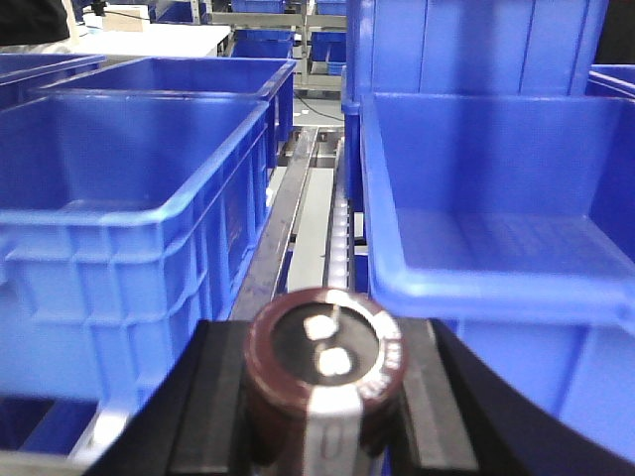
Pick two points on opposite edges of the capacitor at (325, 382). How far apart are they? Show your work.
Real size ≈ 2.5 cm
Endpoints: (247, 382), (401, 382)
Size in pixels = 401 - 247 = 154 px
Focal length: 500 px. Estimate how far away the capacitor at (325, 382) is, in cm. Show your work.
Depth = focal length * real size / size in pixels = 500 * 2.5 / 154 = 8.1 cm
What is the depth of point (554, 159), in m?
0.645
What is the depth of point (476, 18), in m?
0.611
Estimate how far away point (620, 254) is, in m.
0.585
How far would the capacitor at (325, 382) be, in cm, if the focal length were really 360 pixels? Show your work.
Depth = focal length * real size / size in pixels = 360 * 2.5 / 154 = 5.8 cm
